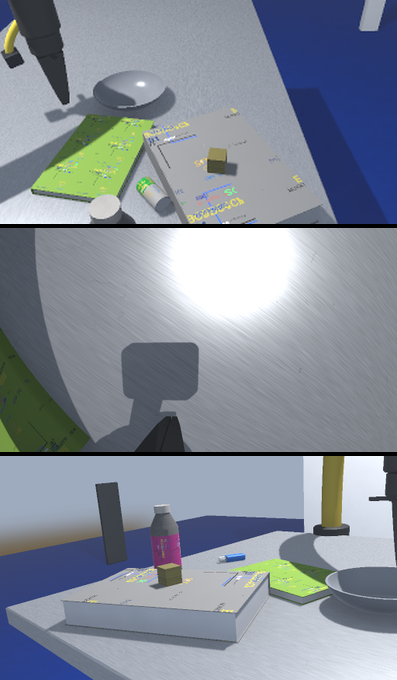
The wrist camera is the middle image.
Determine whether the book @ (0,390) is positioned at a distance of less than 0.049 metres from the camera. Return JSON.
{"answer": false}

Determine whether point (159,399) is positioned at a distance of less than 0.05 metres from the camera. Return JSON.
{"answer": false}

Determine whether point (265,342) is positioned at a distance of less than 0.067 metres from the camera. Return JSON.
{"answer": false}

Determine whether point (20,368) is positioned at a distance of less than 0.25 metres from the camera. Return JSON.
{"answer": true}

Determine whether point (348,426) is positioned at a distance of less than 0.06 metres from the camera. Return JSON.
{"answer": false}

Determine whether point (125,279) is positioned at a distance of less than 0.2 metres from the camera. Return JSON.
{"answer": true}

